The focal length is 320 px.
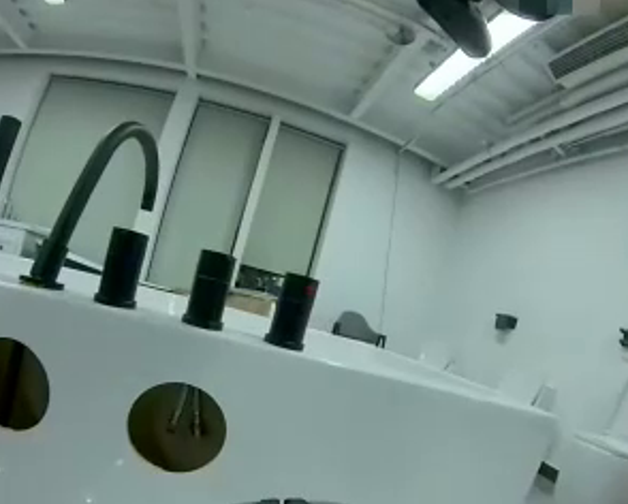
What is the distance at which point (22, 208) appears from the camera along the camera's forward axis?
106.90 inches

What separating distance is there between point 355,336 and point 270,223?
1.49 m

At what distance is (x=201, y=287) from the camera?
334mm

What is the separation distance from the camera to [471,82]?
2.68 m

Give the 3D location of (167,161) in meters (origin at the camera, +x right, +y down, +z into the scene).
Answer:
(-1.447, -0.975, 3.152)

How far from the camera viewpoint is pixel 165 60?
3.06 meters

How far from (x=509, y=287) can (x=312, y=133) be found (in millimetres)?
2555

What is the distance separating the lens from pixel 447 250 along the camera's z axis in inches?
150.82

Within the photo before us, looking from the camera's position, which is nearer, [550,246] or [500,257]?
[550,246]

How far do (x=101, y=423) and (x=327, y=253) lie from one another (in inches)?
127.71

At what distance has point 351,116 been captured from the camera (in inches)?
135.20

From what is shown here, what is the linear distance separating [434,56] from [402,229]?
1787mm

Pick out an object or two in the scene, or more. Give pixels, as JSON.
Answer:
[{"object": "toilet", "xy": [622, 451]}]

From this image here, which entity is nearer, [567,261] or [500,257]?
[567,261]

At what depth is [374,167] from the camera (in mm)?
3745

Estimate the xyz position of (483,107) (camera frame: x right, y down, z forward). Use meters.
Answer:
(1.582, -1.407, 2.939)

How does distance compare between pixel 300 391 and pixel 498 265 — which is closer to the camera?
pixel 300 391

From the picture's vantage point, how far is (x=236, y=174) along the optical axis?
11.297ft
